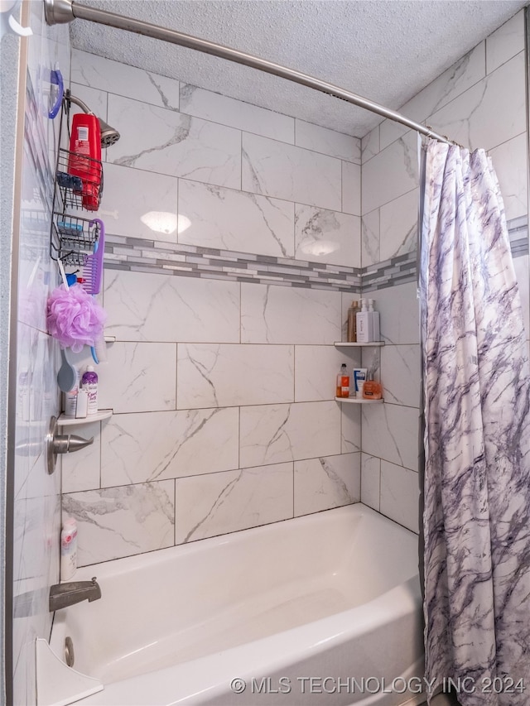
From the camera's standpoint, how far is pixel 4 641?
0.46 meters

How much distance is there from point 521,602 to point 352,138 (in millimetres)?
2243

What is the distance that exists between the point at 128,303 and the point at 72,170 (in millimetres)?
543

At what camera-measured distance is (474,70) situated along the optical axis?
4.73 ft

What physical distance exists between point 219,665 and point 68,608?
673 millimetres

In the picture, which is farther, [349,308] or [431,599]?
[349,308]

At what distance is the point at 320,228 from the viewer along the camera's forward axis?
1.92m

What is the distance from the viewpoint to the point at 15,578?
51 centimetres

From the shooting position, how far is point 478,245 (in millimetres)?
1185

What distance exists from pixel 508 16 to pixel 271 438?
197 centimetres

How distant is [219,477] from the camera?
5.49ft

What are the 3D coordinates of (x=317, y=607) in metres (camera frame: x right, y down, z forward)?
(0.25, 1.19, 1.63)

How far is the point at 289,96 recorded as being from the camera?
1710 millimetres

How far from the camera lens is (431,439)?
46.3 inches

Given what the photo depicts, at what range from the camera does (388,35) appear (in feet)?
4.54

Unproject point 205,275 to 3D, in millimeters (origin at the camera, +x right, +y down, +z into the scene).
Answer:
(-279, -367, 1646)

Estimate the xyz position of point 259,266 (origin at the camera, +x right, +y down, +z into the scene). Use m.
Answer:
(-0.03, -0.44, 1.76)

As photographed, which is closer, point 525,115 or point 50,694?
point 50,694

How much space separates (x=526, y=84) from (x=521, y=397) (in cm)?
113

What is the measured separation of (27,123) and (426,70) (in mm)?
1756

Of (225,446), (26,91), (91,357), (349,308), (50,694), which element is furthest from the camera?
(349,308)

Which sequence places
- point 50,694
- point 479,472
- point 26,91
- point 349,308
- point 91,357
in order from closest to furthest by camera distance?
point 26,91 < point 50,694 < point 479,472 < point 91,357 < point 349,308

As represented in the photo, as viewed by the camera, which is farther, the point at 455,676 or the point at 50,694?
the point at 455,676
